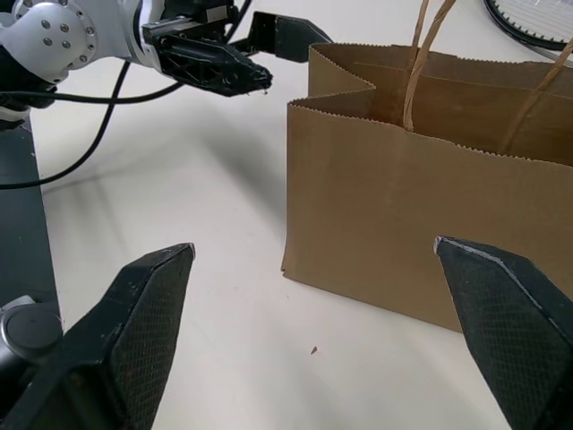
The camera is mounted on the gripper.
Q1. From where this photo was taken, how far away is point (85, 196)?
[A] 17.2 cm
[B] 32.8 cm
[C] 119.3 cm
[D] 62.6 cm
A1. [B]

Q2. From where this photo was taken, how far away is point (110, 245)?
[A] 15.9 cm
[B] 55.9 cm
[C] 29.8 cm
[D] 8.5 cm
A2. [C]

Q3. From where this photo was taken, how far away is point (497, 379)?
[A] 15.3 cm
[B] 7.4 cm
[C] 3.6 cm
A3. [B]

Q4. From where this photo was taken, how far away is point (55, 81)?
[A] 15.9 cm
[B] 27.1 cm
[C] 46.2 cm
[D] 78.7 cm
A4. [B]

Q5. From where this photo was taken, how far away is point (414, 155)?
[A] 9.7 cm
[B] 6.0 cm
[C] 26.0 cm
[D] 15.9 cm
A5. [D]

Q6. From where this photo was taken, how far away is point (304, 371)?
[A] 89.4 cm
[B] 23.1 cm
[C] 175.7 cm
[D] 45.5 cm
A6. [B]

